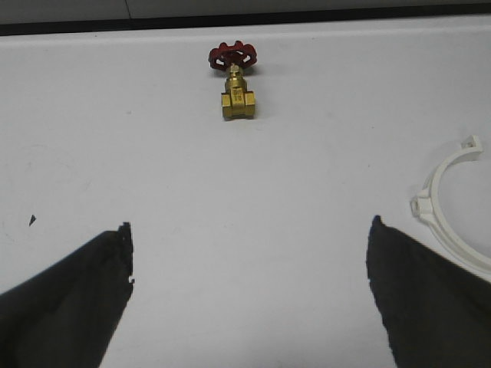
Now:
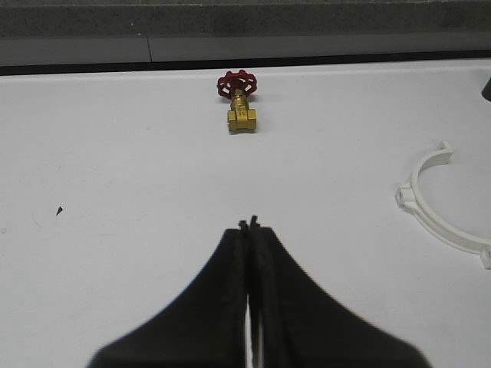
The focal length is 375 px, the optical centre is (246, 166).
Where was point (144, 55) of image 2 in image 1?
[121, 9]
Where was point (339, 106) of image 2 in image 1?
[354, 82]
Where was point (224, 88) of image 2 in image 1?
[217, 60]
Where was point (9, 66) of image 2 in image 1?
out of view
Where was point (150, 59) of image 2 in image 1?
[129, 15]
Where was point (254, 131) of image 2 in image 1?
[252, 117]
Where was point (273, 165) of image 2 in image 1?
[273, 162]
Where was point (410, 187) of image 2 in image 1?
[428, 196]
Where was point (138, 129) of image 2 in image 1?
[118, 113]
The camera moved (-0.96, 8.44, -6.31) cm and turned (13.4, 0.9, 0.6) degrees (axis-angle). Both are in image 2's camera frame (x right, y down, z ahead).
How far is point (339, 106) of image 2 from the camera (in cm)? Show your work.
Match in image 1: (354, 82)
Lens distortion: small
With the camera's turn undone = (354, 82) rotated by (-13.4, -0.9, -0.6) degrees = (345, 170)
Parallax in y = 170 - 106 = 64 px
Pixels from centre = 170 - 166 = 4 px
Depth = (focal length · move down - pixels from centre · move ahead) / parallax = (375 · 8.44 - 4 · (-6.31)) / 64 = (3165 - (-25.24)) / 64 = 3190.24 / 64 = 49.8 cm
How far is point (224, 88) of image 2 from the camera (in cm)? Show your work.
Match in image 1: (217, 60)
Lens distortion: small
With the camera's turn undone = (217, 60) rotated by (-13.4, -0.9, -0.6) degrees = (212, 151)
Parallax in y = 151 - 88 = 63 px
Pixels from centre = 151 - 166 = -15 px
Depth = (focal length · move down - pixels from centre · move ahead) / parallax = (375 · 8.44 - (-15) · (-6.31)) / 63 = (3165 - 94.65) / 63 = 3070.35 / 63 = 48.7 cm
